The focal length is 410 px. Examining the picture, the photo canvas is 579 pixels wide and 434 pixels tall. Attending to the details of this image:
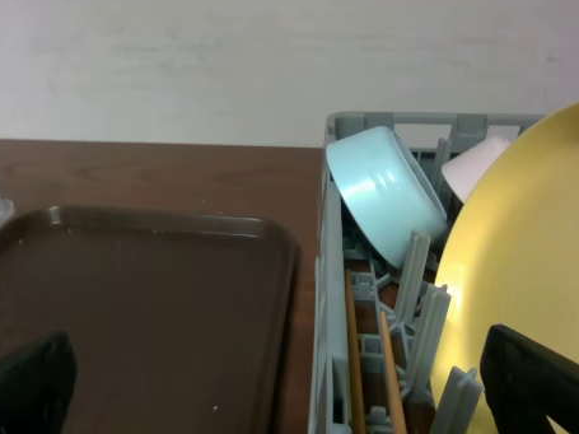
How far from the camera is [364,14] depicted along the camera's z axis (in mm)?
509

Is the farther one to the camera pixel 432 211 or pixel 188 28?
pixel 188 28

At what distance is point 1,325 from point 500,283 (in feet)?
1.18

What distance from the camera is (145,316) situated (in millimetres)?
323

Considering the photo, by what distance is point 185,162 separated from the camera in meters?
0.57

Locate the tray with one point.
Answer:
(121, 303)

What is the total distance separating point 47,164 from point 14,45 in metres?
0.18

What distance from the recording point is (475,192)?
26.2cm

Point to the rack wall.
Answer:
(425, 120)

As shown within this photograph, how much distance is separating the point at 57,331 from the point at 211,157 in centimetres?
32.9

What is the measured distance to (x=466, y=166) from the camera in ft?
1.08

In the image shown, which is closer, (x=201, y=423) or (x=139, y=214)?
(x=201, y=423)

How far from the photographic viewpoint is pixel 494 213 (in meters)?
0.26

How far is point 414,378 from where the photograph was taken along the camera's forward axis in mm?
258

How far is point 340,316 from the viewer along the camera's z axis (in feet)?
0.64

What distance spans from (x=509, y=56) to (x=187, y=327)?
503 mm

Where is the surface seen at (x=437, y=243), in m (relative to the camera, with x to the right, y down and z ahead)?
(0.112, 0.020, 0.319)

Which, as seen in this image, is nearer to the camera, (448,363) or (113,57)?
(448,363)

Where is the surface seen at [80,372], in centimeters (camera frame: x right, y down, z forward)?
(-14.4, 10.7, 27.7)
